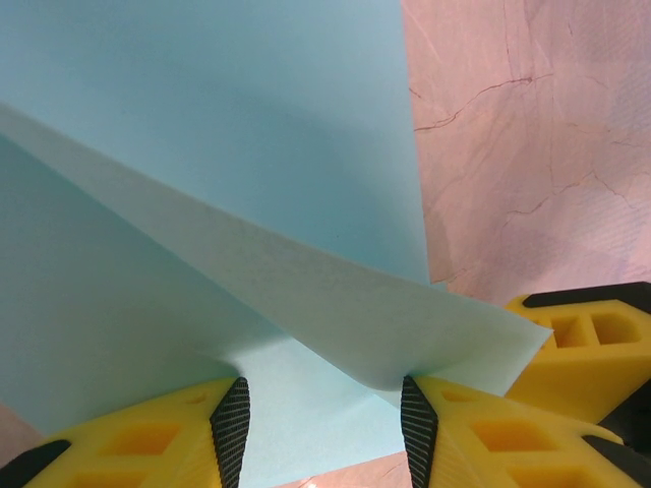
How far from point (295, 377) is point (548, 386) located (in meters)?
0.078

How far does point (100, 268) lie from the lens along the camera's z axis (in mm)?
64

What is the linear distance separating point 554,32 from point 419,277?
0.277 feet

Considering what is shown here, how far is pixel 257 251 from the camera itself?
7.6 centimetres

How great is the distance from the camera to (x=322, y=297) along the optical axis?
8.5 cm

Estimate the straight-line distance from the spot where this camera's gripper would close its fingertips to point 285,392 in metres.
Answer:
0.014

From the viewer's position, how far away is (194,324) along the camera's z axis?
0.079 m

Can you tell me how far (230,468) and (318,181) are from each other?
2.40 inches

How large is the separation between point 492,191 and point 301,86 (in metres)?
0.082

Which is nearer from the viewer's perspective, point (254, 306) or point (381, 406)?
point (254, 306)

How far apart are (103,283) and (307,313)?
0.040 metres

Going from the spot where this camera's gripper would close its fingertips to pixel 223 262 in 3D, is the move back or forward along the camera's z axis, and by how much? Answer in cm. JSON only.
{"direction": "back", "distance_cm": 1.8}

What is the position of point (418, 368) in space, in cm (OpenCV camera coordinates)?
(2.6, 3.2, 10.4)

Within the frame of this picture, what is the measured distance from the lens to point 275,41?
0.068 meters

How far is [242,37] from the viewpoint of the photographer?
0.065 m

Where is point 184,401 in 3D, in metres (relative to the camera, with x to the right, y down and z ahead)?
(-0.026, 0.030, 0.076)

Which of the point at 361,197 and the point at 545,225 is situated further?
the point at 545,225

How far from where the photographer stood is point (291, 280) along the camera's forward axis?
80mm

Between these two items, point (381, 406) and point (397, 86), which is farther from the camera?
point (381, 406)

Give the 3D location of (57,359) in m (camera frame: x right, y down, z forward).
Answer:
(-0.043, 0.019, 0.065)

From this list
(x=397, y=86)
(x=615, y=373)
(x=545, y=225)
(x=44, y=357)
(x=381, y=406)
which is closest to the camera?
(x=44, y=357)

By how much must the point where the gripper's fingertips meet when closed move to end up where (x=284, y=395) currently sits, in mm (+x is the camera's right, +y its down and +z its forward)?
(-10, 4, 10)

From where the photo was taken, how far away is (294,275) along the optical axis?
8.0cm

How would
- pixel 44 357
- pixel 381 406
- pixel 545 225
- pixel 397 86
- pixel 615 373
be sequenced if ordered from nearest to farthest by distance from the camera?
pixel 44 357
pixel 397 86
pixel 615 373
pixel 381 406
pixel 545 225

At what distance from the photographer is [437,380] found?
8.5 cm

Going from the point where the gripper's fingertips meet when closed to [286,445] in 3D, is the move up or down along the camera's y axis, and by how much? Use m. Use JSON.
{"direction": "down", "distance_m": 0.021}

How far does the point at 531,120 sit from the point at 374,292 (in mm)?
86
